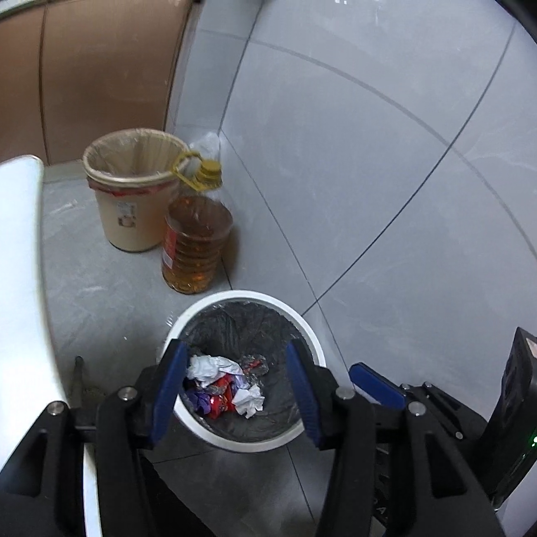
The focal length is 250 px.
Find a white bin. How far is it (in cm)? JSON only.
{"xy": [240, 298], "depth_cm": 39.9}
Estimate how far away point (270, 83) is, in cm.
40.6
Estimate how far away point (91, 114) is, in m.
0.616
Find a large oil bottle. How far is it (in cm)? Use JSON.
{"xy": [197, 244], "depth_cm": 53.0}
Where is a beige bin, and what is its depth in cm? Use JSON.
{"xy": [131, 194], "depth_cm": 50.1}
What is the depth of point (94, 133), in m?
0.681
